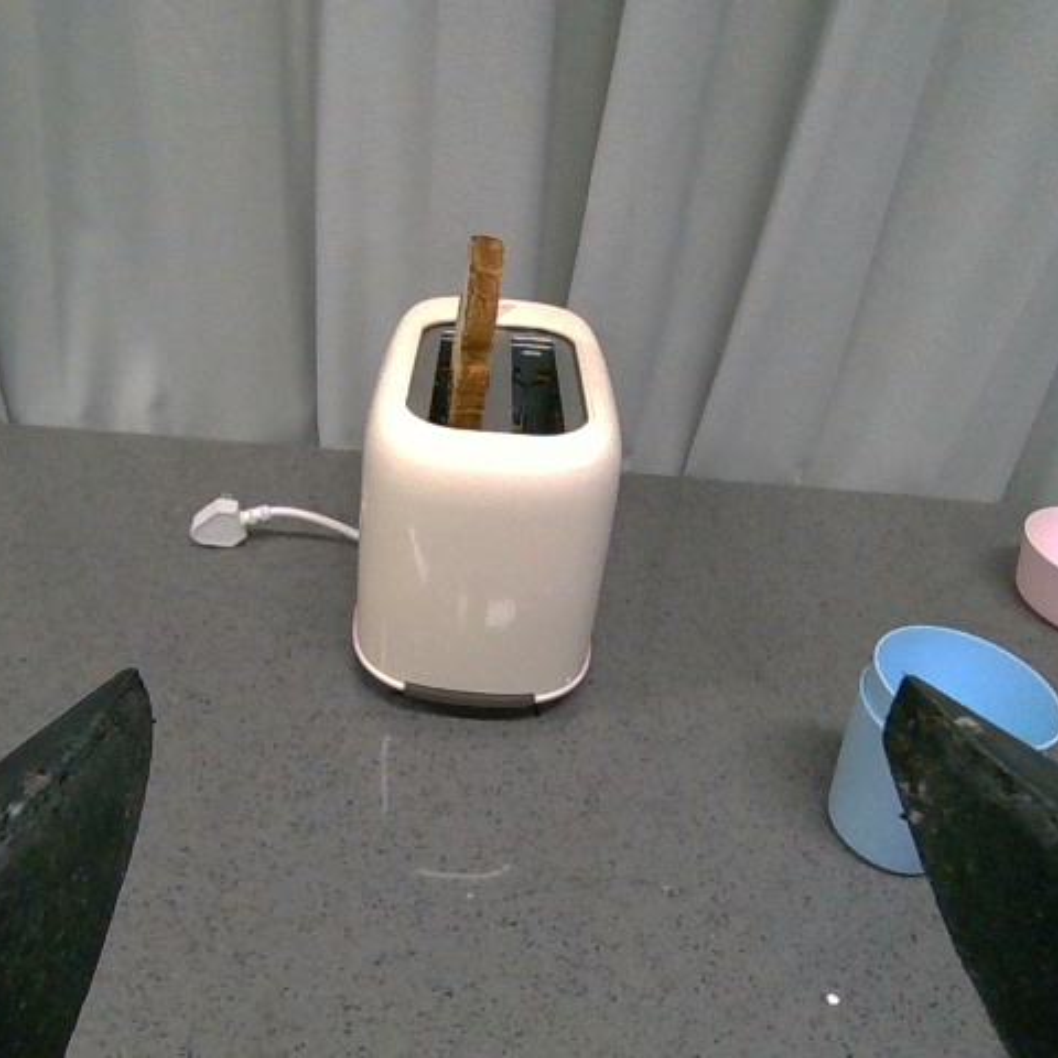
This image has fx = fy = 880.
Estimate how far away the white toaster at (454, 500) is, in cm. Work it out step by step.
Actual span ≈ 12.3 cm
Edge pixels: (362, 493), (613, 513)
Apparent span = √((613 - 362)² + (513 - 493)²) = 252 px
Distance = focal length · actual span / apparent span = 880 · 12.3 / 252 = 43.0 cm
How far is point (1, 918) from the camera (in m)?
0.07
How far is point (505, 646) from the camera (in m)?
0.46
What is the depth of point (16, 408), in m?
0.76
